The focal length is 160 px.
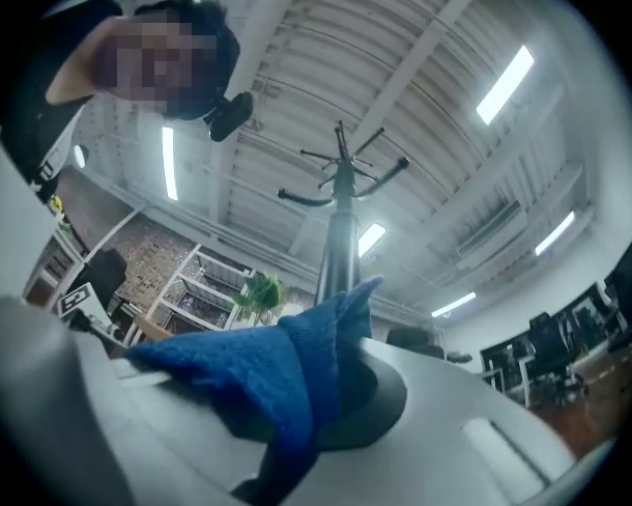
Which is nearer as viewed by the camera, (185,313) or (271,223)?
(185,313)

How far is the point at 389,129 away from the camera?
151.7 centimetres

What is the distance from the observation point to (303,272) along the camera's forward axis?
3126 mm

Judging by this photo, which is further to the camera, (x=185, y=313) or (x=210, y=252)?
(x=210, y=252)

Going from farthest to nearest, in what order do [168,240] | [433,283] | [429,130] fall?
[433,283], [168,240], [429,130]

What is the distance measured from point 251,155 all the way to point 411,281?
4.199 metres

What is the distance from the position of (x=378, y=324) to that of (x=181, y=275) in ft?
13.716

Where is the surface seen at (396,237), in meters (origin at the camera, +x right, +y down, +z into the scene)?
(1.460, -0.272, 2.663)

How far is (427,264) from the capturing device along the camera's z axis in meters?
2.966

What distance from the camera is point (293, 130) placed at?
1.719 meters

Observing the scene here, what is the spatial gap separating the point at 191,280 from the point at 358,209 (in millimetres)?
2679

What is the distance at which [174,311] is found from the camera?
181.1cm

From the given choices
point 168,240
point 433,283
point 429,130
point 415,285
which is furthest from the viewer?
point 415,285

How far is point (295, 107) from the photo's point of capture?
1.505 meters

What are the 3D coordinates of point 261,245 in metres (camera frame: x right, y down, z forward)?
(-1.017, -0.146, 2.822)

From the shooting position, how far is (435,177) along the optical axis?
1.786m

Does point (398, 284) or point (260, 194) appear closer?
point (260, 194)

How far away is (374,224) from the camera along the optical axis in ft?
6.089

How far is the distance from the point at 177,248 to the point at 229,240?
106.9 cm

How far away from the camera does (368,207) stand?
2.356m

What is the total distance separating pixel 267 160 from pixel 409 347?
278.6cm

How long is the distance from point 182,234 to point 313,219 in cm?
270.2

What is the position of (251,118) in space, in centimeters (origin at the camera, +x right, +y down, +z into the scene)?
(-87.2, -182.6, 163.3)
